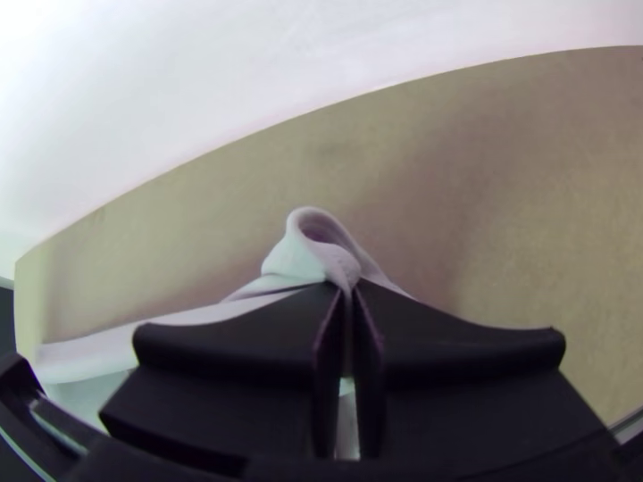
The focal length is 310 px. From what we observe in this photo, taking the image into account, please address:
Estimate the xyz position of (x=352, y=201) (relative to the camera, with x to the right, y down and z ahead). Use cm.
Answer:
(1.9, -2.4, 18.6)

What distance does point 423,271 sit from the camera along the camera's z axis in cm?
16.2

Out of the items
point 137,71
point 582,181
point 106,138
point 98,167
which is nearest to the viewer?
point 582,181

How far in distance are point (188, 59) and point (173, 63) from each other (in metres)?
0.013

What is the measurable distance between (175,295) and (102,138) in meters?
0.169

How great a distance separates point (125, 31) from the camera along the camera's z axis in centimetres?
13.8

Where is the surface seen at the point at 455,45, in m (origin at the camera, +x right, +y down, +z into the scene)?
(0.097, -0.143, 0.176)

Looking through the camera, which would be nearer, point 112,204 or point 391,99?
point 391,99

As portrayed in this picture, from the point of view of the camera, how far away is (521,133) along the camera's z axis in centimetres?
15.2

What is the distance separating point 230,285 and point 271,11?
185 millimetres

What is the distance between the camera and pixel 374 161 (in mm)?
186

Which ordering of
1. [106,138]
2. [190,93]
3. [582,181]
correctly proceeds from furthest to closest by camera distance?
1. [106,138]
2. [190,93]
3. [582,181]

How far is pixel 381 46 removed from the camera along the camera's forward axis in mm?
184

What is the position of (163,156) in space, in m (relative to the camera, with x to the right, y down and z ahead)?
(-0.157, -0.078, 0.265)

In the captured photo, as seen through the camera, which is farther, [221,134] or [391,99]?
[221,134]

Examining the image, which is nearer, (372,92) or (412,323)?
(412,323)

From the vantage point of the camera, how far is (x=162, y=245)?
9.58 inches

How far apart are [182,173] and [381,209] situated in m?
0.181

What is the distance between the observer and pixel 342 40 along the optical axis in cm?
18.0

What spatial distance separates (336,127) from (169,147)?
0.549 feet

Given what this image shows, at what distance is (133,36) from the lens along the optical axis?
0.144m

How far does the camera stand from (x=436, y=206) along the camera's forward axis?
16.6 centimetres

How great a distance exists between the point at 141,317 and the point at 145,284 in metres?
0.031
